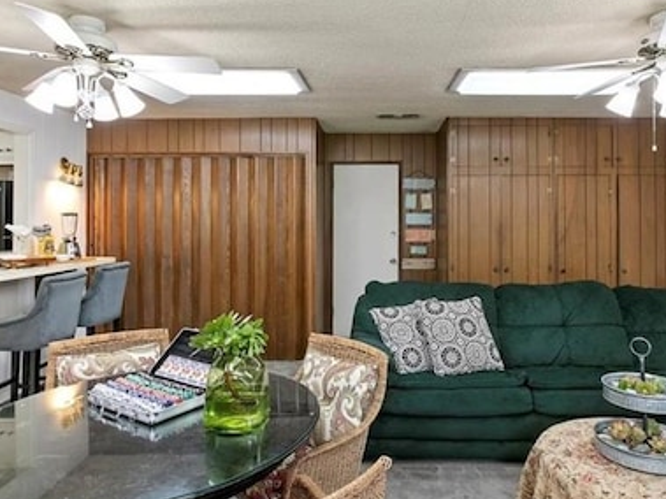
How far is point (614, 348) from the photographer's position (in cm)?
328

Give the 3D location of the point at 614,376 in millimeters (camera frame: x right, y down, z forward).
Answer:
(1311, 587, 2301)

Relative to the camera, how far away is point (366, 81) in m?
3.50

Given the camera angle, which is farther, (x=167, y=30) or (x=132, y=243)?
(x=132, y=243)

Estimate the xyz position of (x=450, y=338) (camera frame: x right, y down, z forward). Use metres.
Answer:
(0.76, 0.56, 3.22)

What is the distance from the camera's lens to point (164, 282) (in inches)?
199

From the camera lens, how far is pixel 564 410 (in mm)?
2880

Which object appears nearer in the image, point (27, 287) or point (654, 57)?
point (654, 57)

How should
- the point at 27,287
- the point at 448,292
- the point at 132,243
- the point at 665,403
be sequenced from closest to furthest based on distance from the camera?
the point at 665,403, the point at 448,292, the point at 27,287, the point at 132,243

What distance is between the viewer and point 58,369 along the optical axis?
2280mm

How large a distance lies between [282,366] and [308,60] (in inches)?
113

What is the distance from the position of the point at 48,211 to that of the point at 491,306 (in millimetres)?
3780

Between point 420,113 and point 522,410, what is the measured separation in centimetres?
276

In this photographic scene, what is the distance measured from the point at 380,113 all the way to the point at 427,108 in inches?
18.7

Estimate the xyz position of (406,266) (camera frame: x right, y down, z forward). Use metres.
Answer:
(0.87, 0.18, 5.80)

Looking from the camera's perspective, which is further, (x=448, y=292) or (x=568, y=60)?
(x=448, y=292)

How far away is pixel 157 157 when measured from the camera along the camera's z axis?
502 centimetres

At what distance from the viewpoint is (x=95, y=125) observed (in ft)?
16.2

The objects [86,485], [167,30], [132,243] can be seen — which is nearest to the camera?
[86,485]

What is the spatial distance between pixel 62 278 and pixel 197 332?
168 cm

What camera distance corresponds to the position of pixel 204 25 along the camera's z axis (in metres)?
2.50

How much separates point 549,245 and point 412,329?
223 cm

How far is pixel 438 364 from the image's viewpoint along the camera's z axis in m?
3.14
